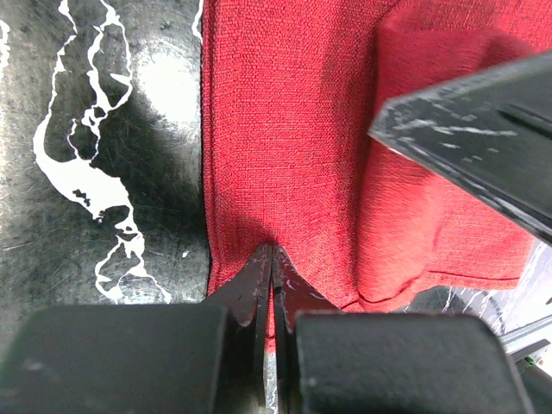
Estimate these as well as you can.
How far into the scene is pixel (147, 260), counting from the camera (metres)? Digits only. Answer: 0.126
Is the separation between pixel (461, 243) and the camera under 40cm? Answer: Yes.
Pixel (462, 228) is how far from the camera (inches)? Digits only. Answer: 8.2
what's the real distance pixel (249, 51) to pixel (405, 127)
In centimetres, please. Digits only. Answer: 5.6
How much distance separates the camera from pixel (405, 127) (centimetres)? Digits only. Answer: 10.8
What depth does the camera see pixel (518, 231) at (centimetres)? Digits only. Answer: 22.2
